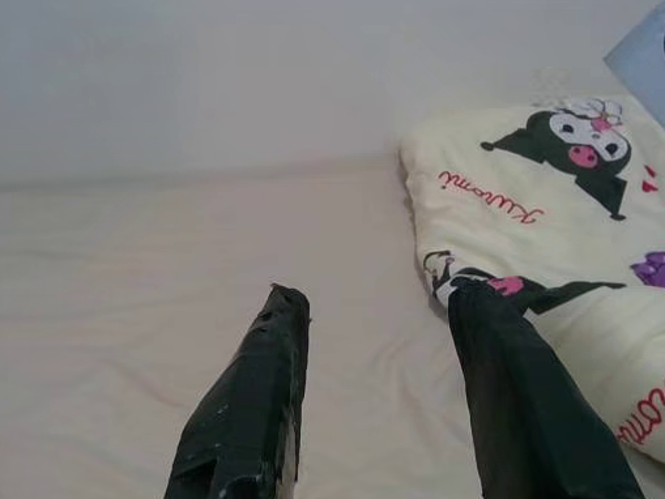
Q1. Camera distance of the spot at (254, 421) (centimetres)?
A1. 6.6 cm

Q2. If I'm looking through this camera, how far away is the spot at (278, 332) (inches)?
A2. 3.3 in

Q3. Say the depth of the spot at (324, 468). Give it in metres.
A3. 0.497 m

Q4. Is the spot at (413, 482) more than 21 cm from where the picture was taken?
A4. yes

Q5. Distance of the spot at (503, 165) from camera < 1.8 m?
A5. yes

